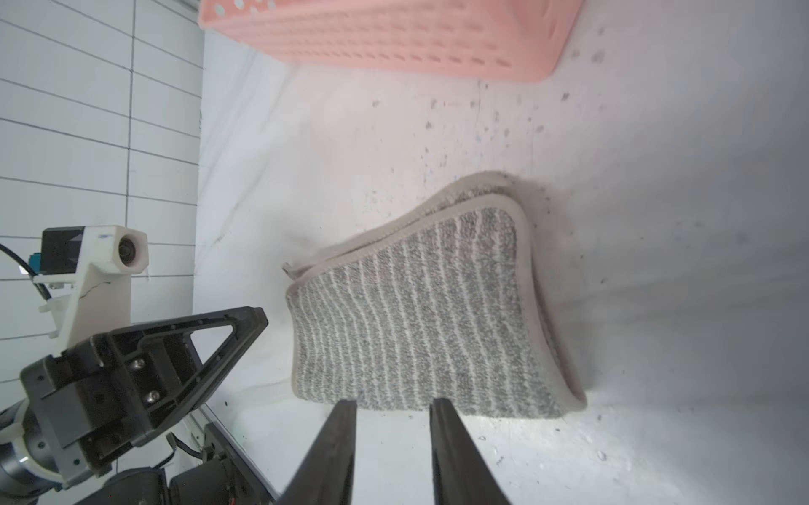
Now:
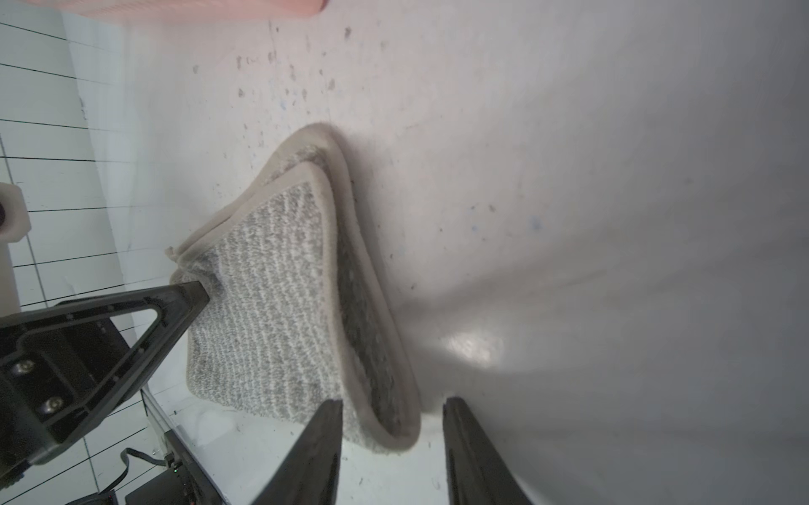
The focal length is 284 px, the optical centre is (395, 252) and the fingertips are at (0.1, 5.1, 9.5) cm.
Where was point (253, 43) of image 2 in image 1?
[454, 92]
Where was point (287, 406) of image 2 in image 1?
[433, 393]
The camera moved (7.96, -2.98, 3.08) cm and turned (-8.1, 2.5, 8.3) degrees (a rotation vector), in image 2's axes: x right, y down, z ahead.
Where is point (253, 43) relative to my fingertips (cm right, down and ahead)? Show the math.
In image 1: (454, 92)
Lens distortion: small
With the camera's turn undone = (454, 92) rotated by (8.1, -2.5, -8.3) degrees = (418, 29)
Parallax in x = 418 - 253 = 165 px
Pixels from centre = 418 - 395 = 23 px
Depth = (focal length * move right - pixels from centre * move ahead) / parallax = (284 * 7.96 - 23 * 3.08) / 165 = (2260.64 - 70.84) / 165 = 2189.8 / 165 = 13.3 cm
Right of the camera: about -6.7 cm
Down from the camera: about -9.2 cm
Offset = (right, down, depth) - fingertips = (-6.7, -9.2, 13.3) - (0.1, 5.1, 9.5) = (-6.8, -14.3, 3.8) cm
Would closing now pinch that exact spot? no
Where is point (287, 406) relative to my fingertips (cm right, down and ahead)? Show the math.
In image 1: (433, 393)
Lens distortion: small
With the camera's turn undone = (433, 393) rotated by (8.1, -2.5, -8.3) degrees = (435, 340)
Parallax in x = 435 - 287 = 148 px
Pixels from centre = 435 - 395 = 40 px
Depth = (focal length * move right - pixels from centre * move ahead) / parallax = (284 * 7.96 - 40 * 3.08) / 148 = (2260.64 - 123.2) / 148 = 2137.44 / 148 = 14.4 cm
Right of the camera: about -5.5 cm
Down from the camera: about 7.3 cm
Offset = (right, down, depth) - fingertips = (-5.5, 7.3, 14.4) - (0.1, 5.1, 9.5) = (-5.6, 2.2, 4.9) cm
Would closing now pinch that exact spot? no
